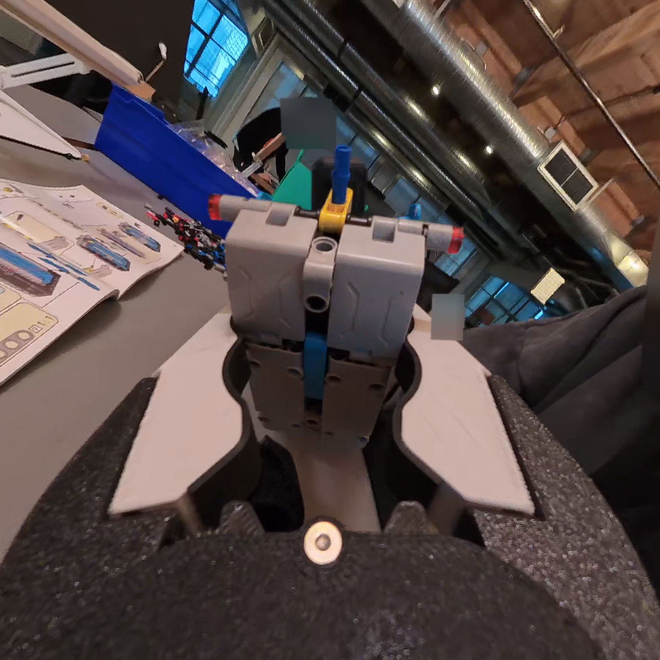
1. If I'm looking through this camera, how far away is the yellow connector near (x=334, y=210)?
0.104 m
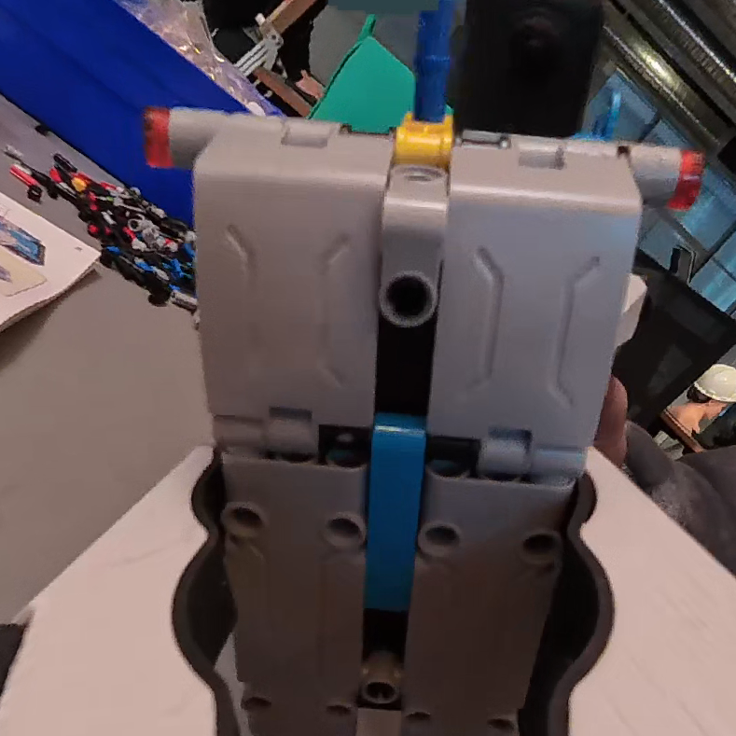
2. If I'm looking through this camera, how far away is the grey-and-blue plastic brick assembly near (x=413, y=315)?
0.100 m
